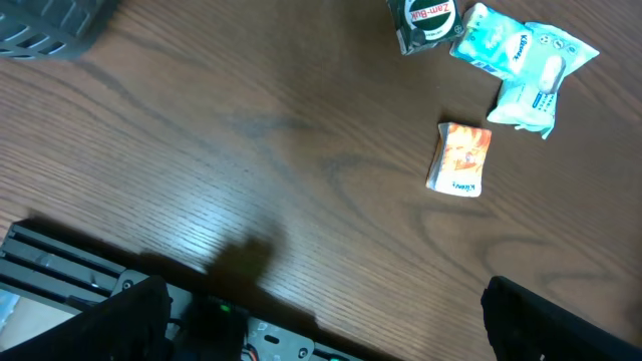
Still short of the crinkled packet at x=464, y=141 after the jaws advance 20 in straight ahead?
no
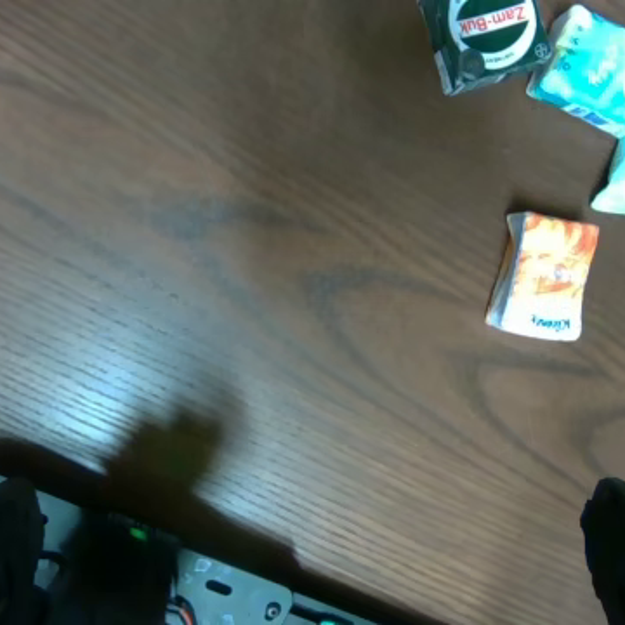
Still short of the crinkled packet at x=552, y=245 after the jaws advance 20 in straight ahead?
no
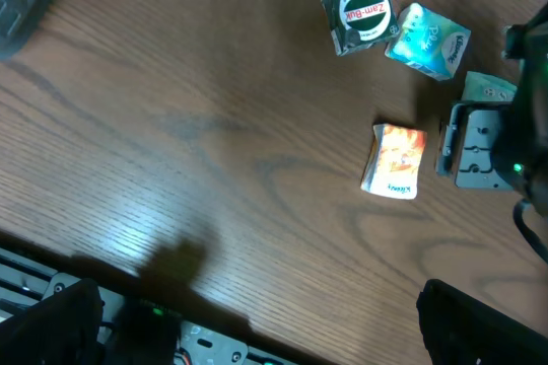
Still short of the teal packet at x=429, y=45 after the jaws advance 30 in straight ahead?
no
